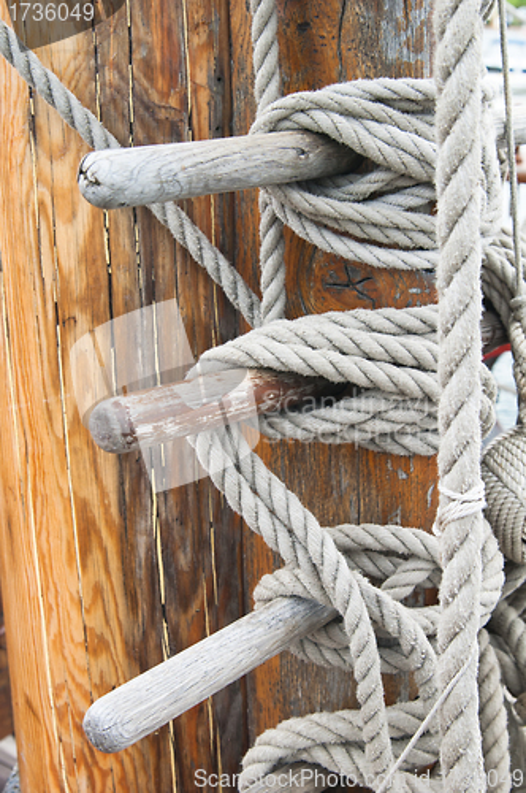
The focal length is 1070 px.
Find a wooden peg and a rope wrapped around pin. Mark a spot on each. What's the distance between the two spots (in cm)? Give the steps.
Wooden peg: pixel (216, 400), depth ~ 95.4 cm
Rope wrapped around pin: pixel (384, 180), depth ~ 99.3 cm
Gap in the image plane ~ 25.6 cm
Depth gap = 99.3 - 95.4 = 3.9 cm
Total distance = sqrt(gap in the image plane**2 + depth gap**2) = sqrt(25.6**2 + 3.9**2) = 25.9 cm
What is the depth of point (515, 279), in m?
1.121
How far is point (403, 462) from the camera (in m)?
1.048
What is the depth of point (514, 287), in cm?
112.1
